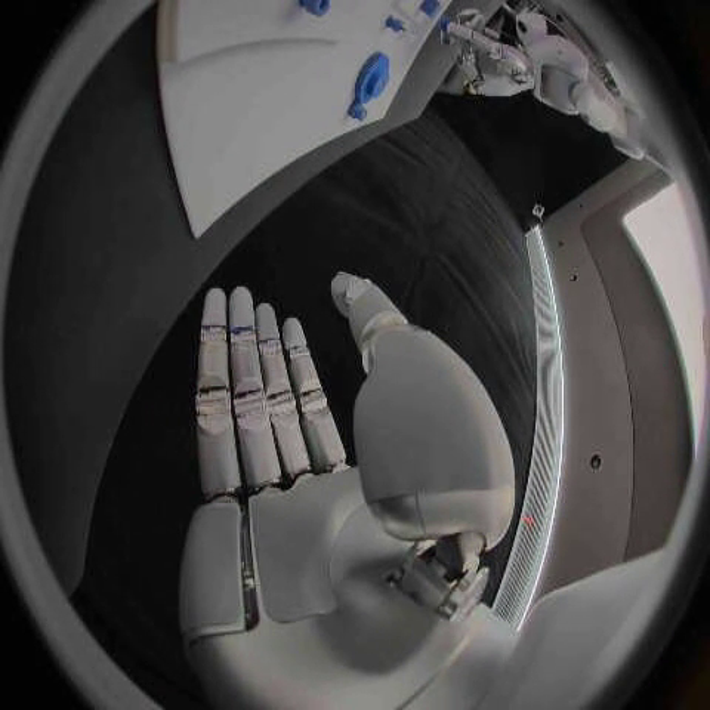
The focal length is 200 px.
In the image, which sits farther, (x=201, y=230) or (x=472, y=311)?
(x=472, y=311)

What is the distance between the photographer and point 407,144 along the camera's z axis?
1.06m

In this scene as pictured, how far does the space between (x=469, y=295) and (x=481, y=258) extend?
37.3cm

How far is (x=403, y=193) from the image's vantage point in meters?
0.90

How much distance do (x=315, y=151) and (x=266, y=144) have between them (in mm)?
115

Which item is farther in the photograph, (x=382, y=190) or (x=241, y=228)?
(x=382, y=190)

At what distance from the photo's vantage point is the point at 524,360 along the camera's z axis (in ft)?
3.70

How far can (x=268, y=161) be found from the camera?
148 mm

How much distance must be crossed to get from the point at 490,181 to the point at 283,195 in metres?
2.70

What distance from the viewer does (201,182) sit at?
9.8cm

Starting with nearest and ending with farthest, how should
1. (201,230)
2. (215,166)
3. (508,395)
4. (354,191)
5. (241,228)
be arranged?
1. (215,166)
2. (201,230)
3. (241,228)
4. (354,191)
5. (508,395)

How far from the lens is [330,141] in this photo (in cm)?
22.5

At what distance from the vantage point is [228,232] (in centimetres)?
17.2

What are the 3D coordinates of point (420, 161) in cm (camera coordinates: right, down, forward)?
(48.3, -104.6, 106.5)

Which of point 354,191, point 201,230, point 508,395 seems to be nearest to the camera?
point 201,230

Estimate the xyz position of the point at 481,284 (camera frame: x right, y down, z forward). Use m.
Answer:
(0.802, -0.339, 1.030)

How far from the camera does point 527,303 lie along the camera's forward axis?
4.421 ft

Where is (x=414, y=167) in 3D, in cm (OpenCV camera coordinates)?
(41.3, -94.6, 101.4)

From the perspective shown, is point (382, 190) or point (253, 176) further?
point (382, 190)

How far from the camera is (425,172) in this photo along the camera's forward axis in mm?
1052

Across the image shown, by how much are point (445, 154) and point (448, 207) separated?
71.3 centimetres

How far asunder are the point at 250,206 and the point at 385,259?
25.73 inches

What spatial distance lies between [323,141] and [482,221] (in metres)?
1.66
